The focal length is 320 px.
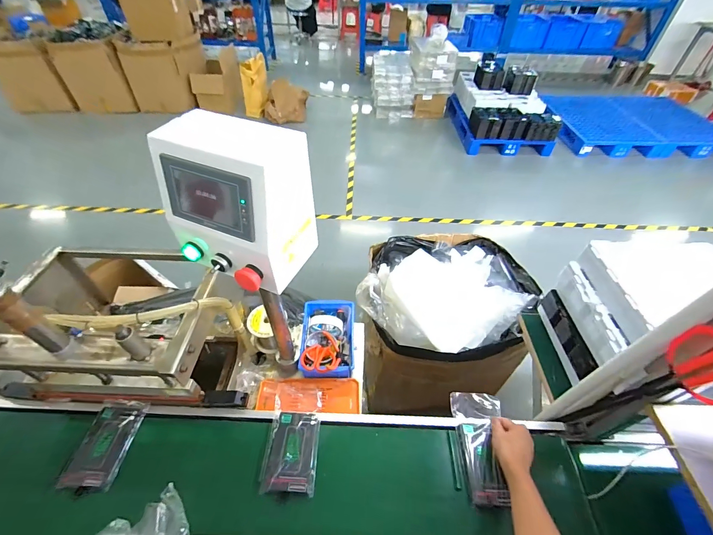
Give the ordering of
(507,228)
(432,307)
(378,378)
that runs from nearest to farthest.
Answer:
(432,307) < (378,378) < (507,228)

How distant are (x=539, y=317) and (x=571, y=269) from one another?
0.194 m

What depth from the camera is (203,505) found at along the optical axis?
24.21 inches

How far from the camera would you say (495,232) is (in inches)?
85.91

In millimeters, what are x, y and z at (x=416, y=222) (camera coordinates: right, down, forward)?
(414, -310, 2234)

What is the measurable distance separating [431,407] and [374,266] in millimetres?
543

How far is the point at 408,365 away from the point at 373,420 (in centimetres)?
53.6

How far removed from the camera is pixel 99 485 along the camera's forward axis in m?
0.563

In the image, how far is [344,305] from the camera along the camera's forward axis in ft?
2.890

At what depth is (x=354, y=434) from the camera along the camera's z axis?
0.693 m

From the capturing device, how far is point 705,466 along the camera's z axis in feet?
1.514

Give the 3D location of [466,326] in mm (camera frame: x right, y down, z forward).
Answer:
(375, 202, 1102)

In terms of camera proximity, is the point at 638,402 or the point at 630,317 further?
the point at 630,317

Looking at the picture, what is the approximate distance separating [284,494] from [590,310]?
0.710 metres

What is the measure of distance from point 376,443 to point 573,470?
37.2 centimetres

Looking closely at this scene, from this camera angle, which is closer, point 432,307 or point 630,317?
point 630,317

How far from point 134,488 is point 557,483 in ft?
2.575

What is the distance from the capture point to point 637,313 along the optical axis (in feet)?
1.997

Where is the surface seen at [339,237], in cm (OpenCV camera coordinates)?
(-11.5, -21.0, 225.6)

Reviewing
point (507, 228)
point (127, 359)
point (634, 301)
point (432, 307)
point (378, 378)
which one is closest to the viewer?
point (127, 359)

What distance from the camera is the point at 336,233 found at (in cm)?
226.0

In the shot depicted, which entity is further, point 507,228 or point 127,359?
point 507,228

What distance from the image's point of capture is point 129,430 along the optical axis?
626 millimetres
